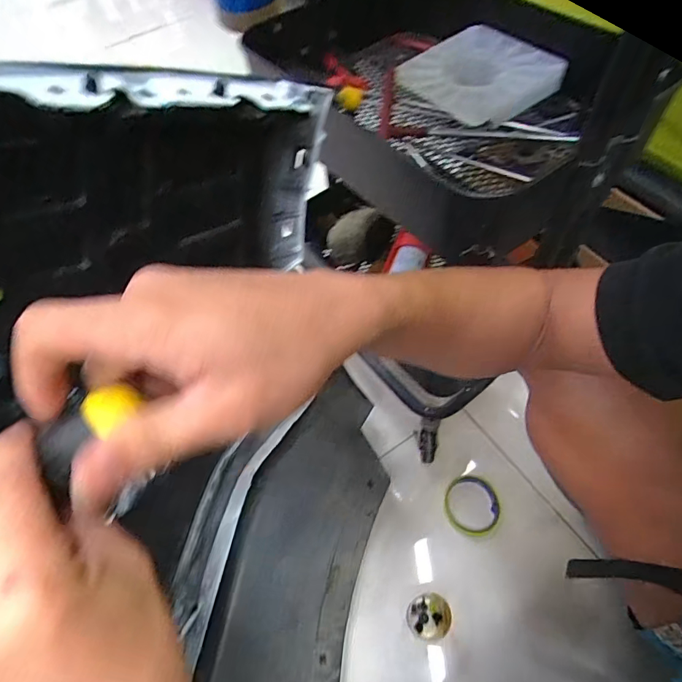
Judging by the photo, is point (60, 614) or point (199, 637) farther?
point (199, 637)

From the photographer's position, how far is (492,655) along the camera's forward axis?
61.9 cm

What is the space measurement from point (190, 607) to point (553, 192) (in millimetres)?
655

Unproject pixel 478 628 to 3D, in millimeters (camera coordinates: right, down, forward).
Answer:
(196, 408, 636)

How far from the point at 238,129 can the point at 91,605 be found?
1.068 ft

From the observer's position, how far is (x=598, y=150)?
37.3 centimetres

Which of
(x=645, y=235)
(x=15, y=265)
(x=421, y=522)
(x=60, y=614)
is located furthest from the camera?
(x=645, y=235)

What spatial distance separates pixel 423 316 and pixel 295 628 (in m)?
0.547

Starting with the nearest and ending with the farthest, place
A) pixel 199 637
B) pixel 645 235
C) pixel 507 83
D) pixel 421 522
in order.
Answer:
1. pixel 507 83
2. pixel 199 637
3. pixel 421 522
4. pixel 645 235

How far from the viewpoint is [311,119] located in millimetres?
395

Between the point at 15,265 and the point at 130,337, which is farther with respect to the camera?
the point at 15,265

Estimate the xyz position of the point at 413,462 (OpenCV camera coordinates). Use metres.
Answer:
(0.119, 0.199, 0.735)

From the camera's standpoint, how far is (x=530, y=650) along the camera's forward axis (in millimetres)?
616

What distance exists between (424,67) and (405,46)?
13.8cm

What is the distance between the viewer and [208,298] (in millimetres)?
185

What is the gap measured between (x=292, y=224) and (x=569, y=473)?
370 millimetres

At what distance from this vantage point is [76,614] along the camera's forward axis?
0.519ft

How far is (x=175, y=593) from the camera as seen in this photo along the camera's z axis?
1.941 feet

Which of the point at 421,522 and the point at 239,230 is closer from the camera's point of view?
the point at 239,230

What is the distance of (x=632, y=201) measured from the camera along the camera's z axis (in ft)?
2.492

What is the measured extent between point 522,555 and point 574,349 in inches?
18.30

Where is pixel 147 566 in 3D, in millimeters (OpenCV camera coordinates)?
(-89, 103, 205)

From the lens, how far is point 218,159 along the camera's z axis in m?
0.368
